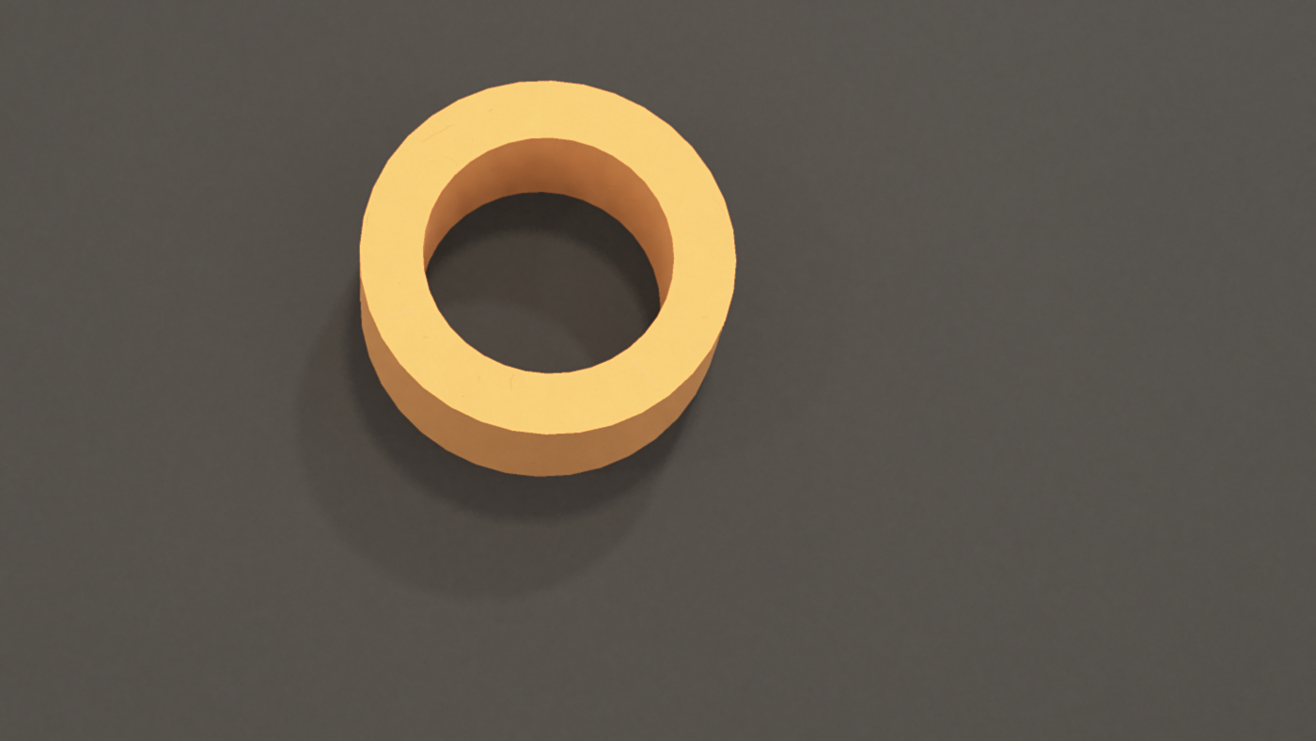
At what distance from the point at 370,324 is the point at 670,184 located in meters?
0.04

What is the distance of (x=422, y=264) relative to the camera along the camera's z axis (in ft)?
1.23

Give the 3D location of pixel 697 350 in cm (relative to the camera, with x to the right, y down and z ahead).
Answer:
(0.5, -0.3, 37.4)

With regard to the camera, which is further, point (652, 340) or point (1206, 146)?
point (1206, 146)

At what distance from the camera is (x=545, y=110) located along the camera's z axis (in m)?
0.38

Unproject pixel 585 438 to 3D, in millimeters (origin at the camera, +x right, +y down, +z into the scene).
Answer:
(-9, 9, 373)

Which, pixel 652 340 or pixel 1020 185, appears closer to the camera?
pixel 652 340

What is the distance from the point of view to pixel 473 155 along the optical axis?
379mm

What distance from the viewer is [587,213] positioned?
0.40 meters

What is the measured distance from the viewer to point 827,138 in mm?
405

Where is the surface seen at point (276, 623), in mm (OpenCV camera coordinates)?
(-49, 32, 378)

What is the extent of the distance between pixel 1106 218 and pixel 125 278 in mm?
133

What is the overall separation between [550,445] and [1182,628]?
0.09 m

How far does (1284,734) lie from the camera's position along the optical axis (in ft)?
1.26

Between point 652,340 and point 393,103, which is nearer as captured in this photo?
point 652,340

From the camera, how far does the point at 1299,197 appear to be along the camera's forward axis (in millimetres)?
409

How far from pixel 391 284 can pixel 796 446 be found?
0.06 meters

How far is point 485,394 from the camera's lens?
370 mm

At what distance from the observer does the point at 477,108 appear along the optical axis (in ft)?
1.25

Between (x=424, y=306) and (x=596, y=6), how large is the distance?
5.9cm
